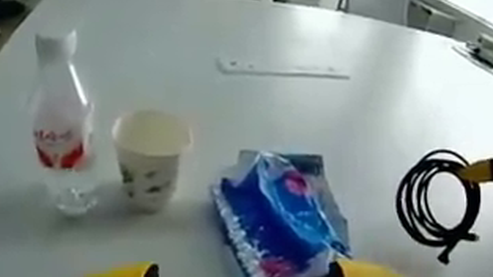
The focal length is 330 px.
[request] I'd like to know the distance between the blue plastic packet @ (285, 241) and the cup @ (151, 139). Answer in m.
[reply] ~0.159 m
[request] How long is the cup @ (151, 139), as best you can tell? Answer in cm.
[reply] I'd put the cup @ (151, 139) at 9.1 cm.
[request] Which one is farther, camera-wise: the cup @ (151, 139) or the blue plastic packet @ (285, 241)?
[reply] Probably the cup.
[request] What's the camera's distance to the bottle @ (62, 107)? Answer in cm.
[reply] Maybe 22.5 cm.
